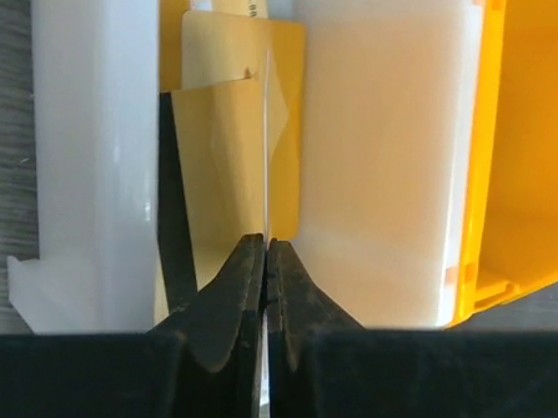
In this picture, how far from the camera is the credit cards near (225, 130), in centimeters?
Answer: 17.6 centimeters.
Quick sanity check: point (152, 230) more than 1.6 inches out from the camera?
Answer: Yep.
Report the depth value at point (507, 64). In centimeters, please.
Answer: 26.5 centimeters.
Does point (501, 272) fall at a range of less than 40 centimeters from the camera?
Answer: Yep.
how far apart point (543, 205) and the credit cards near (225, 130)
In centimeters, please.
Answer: 17.1 centimeters.
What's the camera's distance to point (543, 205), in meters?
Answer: 0.263 meters.
